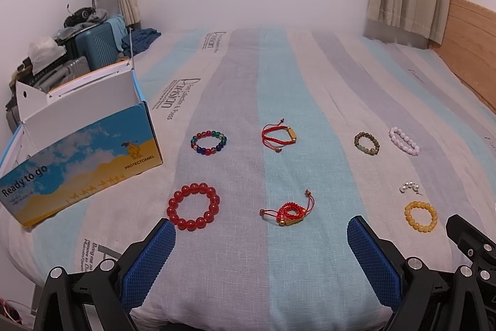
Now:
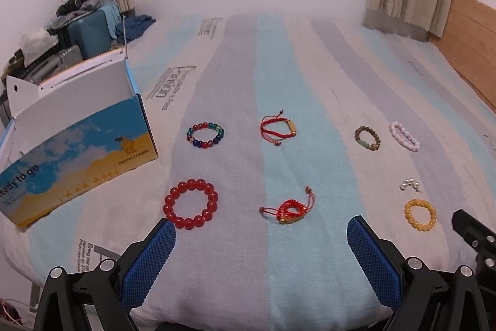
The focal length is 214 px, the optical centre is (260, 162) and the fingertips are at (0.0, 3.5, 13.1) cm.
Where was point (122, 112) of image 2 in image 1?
[129, 117]
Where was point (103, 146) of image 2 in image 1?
[110, 150]
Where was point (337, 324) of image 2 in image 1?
[337, 326]
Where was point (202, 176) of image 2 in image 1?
[205, 181]
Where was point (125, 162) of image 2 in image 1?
[131, 166]
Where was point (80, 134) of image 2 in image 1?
[88, 137]
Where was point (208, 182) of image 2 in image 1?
[210, 186]
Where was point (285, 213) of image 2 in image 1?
[285, 215]
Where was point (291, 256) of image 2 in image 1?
[292, 257]
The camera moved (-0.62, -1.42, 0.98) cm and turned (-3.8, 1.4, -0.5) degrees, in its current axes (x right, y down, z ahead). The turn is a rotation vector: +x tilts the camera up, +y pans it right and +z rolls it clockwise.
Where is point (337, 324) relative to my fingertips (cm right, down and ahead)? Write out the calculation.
Same point in image 1: (337, 326)
Lens distortion: too large to triangulate
Estimated depth ≈ 18.7 cm
Right of the camera ≈ 9.1 cm
Down from the camera ≈ 19.1 cm
From the fingertips = (right, down, depth) - fingertips = (9.1, 19.1, 18.7) - (0.0, 3.5, 13.1) = (9.1, 15.6, 5.6) cm
Between the fingers? no
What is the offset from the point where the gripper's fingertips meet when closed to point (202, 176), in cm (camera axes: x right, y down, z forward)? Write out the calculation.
Same point in image 1: (205, 181)
Lens distortion: small
With the camera's turn undone = (205, 181) rotated by (3.8, -1.4, 0.5) degrees = (199, 166)
Parallax in y = 166 - 176 = -10 px
Pixels from centre = 166 - 162 = 4 px
Depth = (focal length × move down - pixels from centre × move ahead) / parallax = (214 × (-1.42) - 4 × 0.98) / (-10) = (-303.88 - 3.92) / (-10) = -307.8 / (-10) = 30.8 cm
Right of the camera ≈ -8.6 cm
Down from the camera ≈ 2.1 cm
From the fingertips = (right, down, depth) - fingertips = (-8.6, 2.1, 30.8) - (0.0, 3.5, 13.1) = (-8.6, -1.4, 17.7) cm
Between the fingers? no
